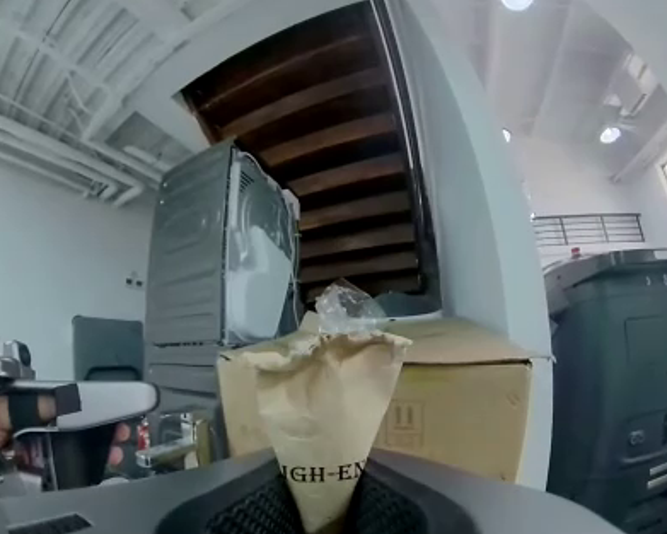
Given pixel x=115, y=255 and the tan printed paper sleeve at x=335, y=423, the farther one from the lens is pixel x=115, y=255.
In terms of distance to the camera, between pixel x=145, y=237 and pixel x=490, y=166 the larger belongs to pixel x=145, y=237.
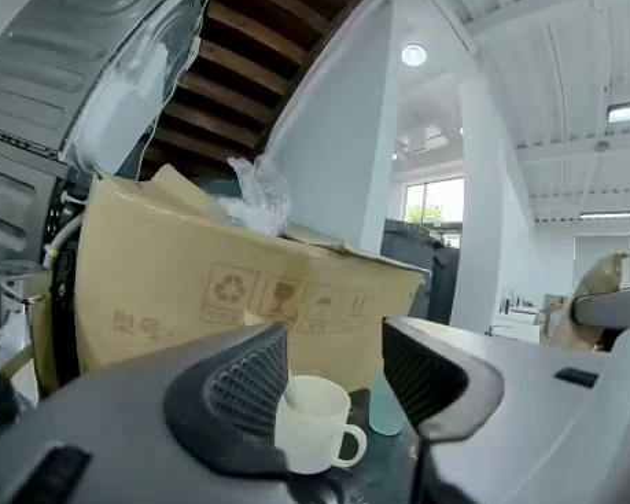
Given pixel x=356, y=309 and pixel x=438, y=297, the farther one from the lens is pixel x=438, y=297.
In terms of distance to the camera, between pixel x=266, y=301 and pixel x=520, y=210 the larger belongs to pixel x=520, y=210.
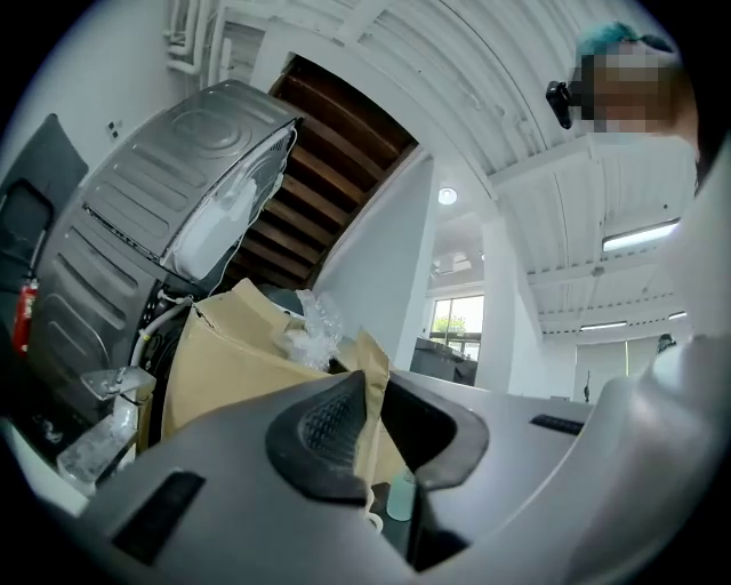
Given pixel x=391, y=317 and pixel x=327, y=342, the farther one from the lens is pixel x=391, y=317.
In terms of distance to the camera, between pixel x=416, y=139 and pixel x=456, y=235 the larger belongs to pixel x=456, y=235.
